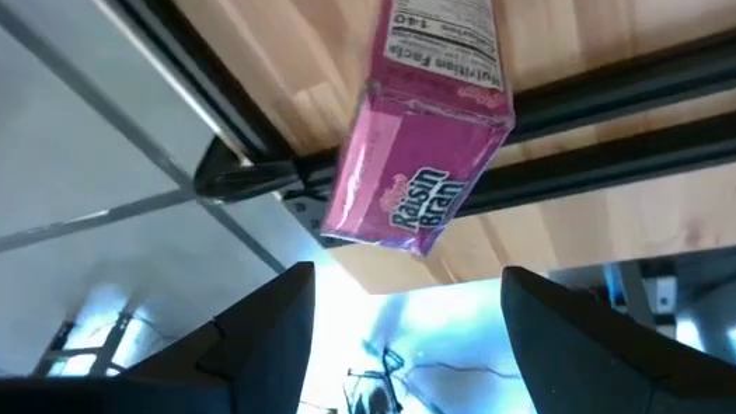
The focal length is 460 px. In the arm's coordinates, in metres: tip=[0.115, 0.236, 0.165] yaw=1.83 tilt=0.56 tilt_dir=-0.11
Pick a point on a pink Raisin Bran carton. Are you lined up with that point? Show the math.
Pink Raisin Bran carton: at (424, 131)
Spot straight below the gripper: (431, 172)
Gap right in the picture ~ -0.004 m
Gap up in the picture ~ 0.015 m
Picture right, in the arm's axes = (cos(yaw), sin(yaw)) = (cos(1.83), sin(1.83)) = (-0.256, 0.967)
Picture up, in the arm's axes = (-sin(yaw), cos(yaw)) = (-0.967, -0.256)
Move = gap right * picture right + gap up * picture up = -0.004 * (-0.256, 0.967) + 0.015 * (-0.967, -0.256) = (-0.013, -0.008) m
New position = tip + move = (0.115, 0.236) + (-0.013, -0.008) = (0.102, 0.228) m
Distance to move = sqrt((-0.013)**2 + (-0.008)**2) = 0.015 m
Lined up (within 0.02 m)? 0.015 < 0.02, so yes
